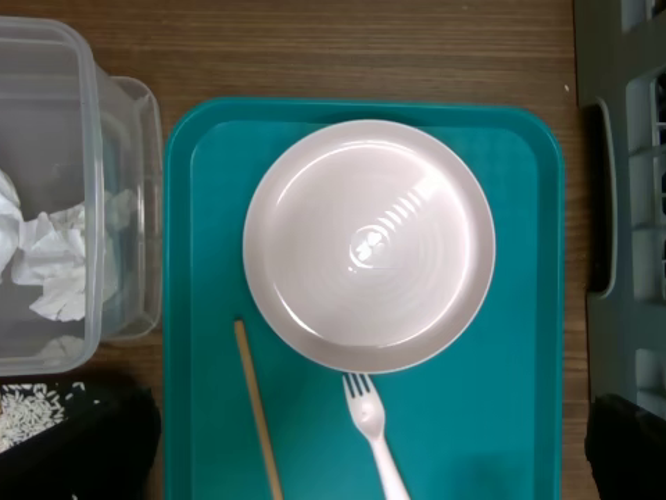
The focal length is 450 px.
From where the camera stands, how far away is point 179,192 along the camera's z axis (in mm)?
344

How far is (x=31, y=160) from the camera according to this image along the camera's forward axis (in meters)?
0.349

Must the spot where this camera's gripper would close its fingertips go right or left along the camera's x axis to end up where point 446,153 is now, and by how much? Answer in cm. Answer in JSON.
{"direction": "right", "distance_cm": 7.7}

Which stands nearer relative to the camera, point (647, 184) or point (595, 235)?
point (647, 184)

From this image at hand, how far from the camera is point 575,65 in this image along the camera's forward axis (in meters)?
0.358

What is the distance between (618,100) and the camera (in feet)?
1.022

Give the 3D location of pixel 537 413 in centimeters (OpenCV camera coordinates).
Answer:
(16.8, 13.4, 35.3)

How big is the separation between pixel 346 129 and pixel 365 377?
0.187 m

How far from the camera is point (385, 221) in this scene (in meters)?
0.347

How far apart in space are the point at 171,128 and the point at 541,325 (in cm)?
32.9

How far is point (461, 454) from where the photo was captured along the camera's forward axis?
0.354 meters

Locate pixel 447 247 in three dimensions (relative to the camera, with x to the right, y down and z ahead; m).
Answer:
(0.090, -0.002, 0.347)

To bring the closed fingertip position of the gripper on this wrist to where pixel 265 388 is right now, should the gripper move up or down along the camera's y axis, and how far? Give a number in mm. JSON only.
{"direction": "down", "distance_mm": 72}

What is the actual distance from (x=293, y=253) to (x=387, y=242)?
0.238 feet

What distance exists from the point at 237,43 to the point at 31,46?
0.451 feet

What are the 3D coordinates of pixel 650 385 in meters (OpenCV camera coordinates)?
(0.223, 0.096, 0.295)

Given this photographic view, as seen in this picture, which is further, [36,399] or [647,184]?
[36,399]

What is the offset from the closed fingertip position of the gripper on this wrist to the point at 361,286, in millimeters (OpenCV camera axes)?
(15, -6, 253)

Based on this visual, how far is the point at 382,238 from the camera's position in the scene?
348mm

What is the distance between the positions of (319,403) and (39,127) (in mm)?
292

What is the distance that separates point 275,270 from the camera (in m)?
0.345

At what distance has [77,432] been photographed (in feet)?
0.244

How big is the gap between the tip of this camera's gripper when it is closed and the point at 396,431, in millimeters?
284

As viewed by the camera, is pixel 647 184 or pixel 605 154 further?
pixel 605 154

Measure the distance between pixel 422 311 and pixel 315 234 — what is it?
0.336ft
